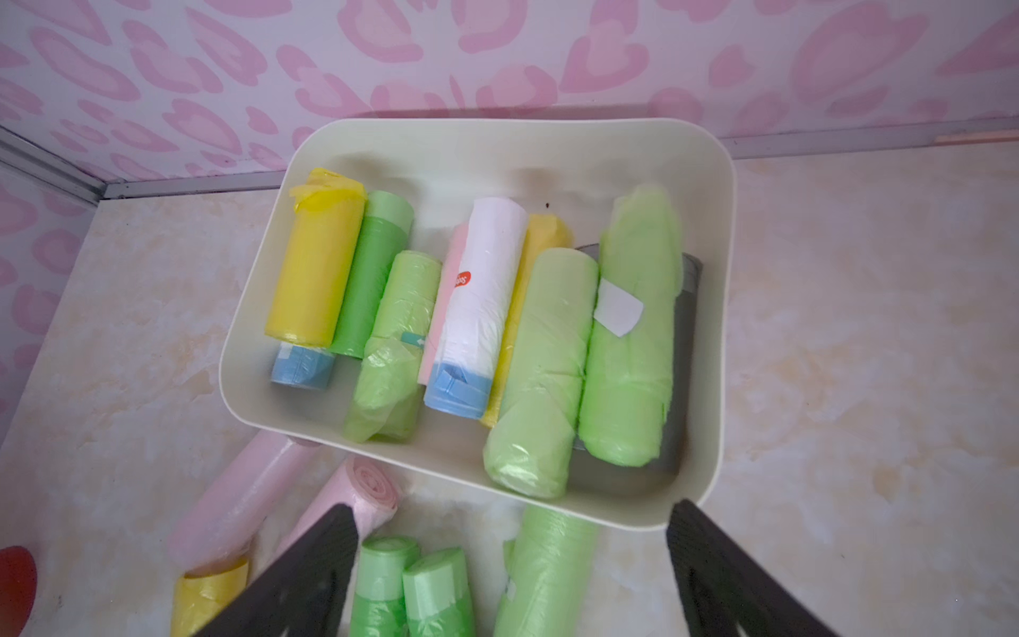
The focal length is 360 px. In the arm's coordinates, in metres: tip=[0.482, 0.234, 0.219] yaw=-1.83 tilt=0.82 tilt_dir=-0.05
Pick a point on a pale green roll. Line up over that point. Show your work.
Pale green roll: pixel (528, 447)
Going straight down, the gripper lands at: (551, 487)
Gap right in the image ≈ -0.012 m
Gap up in the image ≈ 0.021 m
Image right, in the arm's axes = (cos(yaw), sin(yaw)) = (cos(-1.83), sin(-1.83)) = (-0.256, -0.967)
Image up, in the arm's axes = (-sin(yaw), cos(yaw)) = (0.967, -0.256)
Move = gap right · image right + gap up · image up = -0.012 · (-0.256, -0.967) + 0.021 · (0.967, -0.256) = (0.023, 0.006) m
New position = tip + move = (0.482, 0.234) + (0.023, 0.006) = (0.505, 0.240) m
Distance to move = √(0.023² + 0.006²) = 0.024 m
Lined up already (within 0.02 m)? 0.024 ≥ 0.02, so no
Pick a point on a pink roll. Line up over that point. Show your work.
Pink roll: pixel (210, 538)
Going straight down, the gripper lands at: (551, 487)
Gap right in the image ≈ -0.277 m
Gap up in the image ≈ -0.043 m
Image right, in the arm's axes = (cos(yaw), sin(yaw)) = (cos(-1.83), sin(-1.83)) = (-0.256, -0.967)
Image up, in the arm's axes = (-sin(yaw), cos(yaw)) = (0.967, -0.256)
Move = gap right · image right + gap up · image up = -0.277 · (-0.256, -0.967) + (-0.043) · (0.967, -0.256) = (0.029, 0.279) m
New position = tip + move = (0.482, 0.234) + (0.029, 0.279) = (0.511, 0.513) m
Distance to move = √(0.029² + 0.279²) = 0.281 m
Lined up already (within 0.02 m)? 0.281 ≥ 0.02, so no
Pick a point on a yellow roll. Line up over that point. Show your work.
Yellow roll: pixel (330, 200)
Going straight down, the gripper lands at: (551, 487)
Gap right in the image ≈ -0.173 m
Gap up in the image ≈ 0.200 m
Image right, in the arm's axes = (cos(yaw), sin(yaw)) = (cos(-1.83), sin(-1.83)) = (-0.256, -0.967)
Image up, in the arm's axes = (-sin(yaw), cos(yaw)) = (0.967, -0.256)
Move = gap right · image right + gap up · image up = -0.173 · (-0.256, -0.967) + 0.200 · (0.967, -0.256) = (0.238, 0.116) m
New position = tip + move = (0.482, 0.234) + (0.238, 0.116) = (0.720, 0.350) m
Distance to move = √(0.238² + 0.116²) = 0.265 m
Lined up already (within 0.02 m)? 0.265 ≥ 0.02, so no
